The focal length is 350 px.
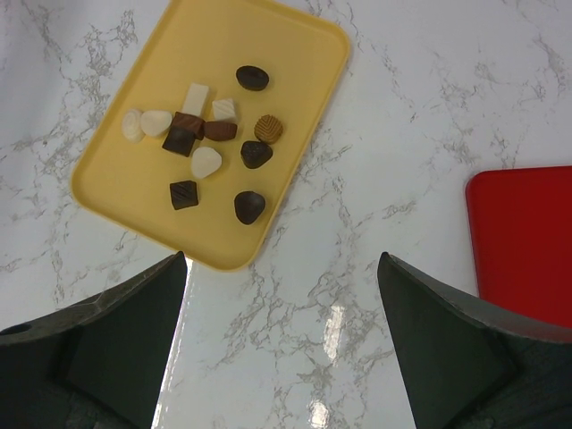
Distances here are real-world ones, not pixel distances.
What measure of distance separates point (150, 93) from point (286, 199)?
7.89 inches

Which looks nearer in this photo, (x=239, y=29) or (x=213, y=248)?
(x=213, y=248)

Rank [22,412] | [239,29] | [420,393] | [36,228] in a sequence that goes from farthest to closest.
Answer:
[239,29] > [36,228] > [420,393] > [22,412]

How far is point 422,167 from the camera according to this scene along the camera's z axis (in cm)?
37.7

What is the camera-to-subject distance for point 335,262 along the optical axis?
36.1 cm

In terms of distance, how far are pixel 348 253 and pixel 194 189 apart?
175 millimetres

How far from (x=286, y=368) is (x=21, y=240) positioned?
31.6cm

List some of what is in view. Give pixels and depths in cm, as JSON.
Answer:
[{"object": "flat red lid", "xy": [523, 232], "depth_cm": 35.4}]

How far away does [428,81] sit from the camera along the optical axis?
1.298 ft

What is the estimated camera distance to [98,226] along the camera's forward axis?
0.38m

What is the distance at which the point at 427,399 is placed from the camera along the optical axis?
0.10m

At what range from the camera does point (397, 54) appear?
1.323 ft

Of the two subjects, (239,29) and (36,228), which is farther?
(239,29)

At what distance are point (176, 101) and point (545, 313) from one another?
0.45 meters

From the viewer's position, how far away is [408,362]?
0.11m

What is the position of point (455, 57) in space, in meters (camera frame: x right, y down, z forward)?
(0.198, -0.183, 0.401)

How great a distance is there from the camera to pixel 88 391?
0.252 feet

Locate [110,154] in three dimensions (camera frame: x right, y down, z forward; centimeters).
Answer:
(-19.4, -6.8, 38.7)
